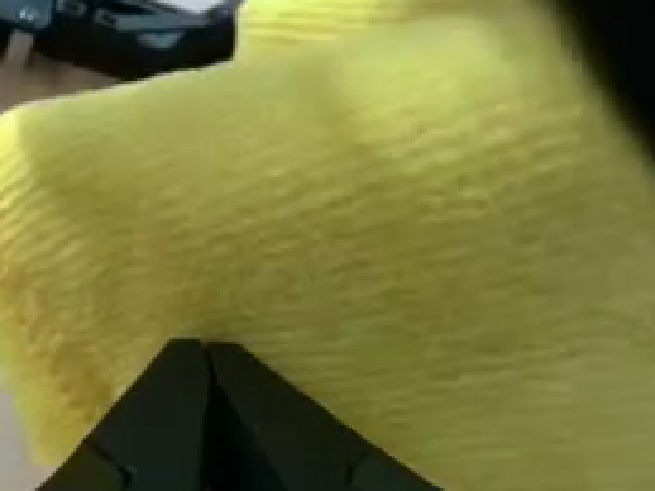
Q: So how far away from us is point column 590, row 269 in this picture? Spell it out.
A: Eleven centimetres
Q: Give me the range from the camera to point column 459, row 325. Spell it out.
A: Eleven centimetres
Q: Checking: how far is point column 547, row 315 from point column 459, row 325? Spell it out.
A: One centimetre
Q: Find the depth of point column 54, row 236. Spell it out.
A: Eleven centimetres
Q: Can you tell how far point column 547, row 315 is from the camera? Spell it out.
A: Eleven centimetres
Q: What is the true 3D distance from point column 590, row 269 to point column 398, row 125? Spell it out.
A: Three centimetres
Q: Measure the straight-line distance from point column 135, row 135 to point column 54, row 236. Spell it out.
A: Two centimetres
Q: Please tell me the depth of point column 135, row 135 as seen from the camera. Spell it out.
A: Eleven centimetres
